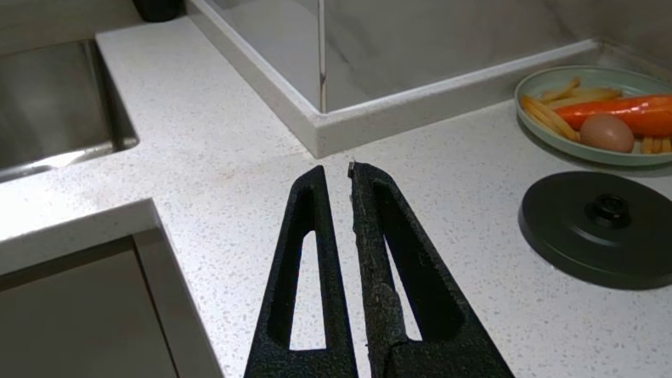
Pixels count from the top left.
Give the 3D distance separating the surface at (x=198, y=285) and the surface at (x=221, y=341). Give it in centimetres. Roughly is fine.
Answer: 6
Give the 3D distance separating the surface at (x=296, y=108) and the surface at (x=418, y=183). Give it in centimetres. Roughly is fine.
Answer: 15
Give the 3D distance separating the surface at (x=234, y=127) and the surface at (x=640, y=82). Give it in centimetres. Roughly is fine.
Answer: 47
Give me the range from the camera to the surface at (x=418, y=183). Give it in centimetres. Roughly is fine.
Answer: 54
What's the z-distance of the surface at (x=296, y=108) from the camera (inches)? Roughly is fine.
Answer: 23
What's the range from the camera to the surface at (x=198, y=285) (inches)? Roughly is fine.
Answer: 17
